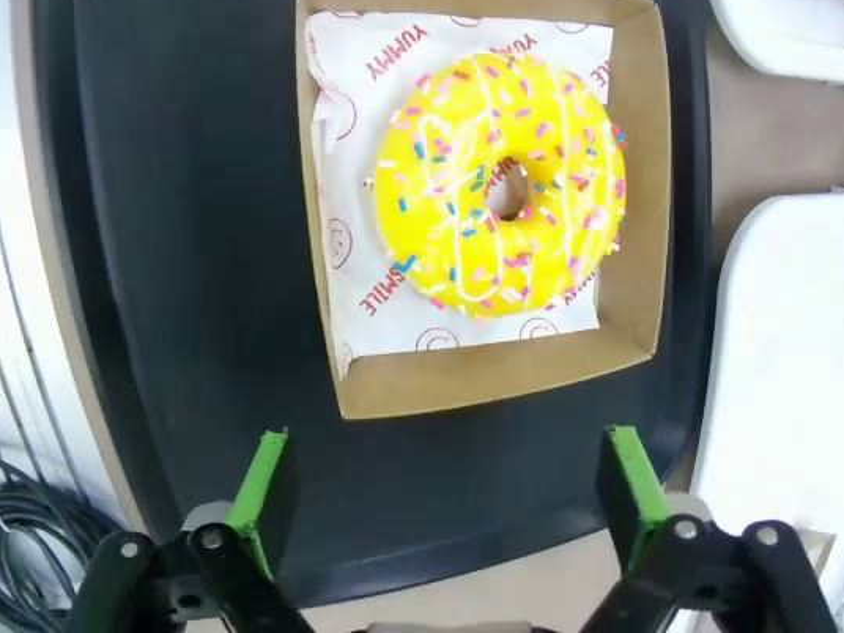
> What's the actual width across the yellow donut? In millimeters, please. No need to be exact. Reply in plain English.
I'd say 86 millimetres.
> What's the z-distance of the yellow donut from the camera? In millimeters, please. No need to be exact. Reply in plain English.
Maybe 174 millimetres.
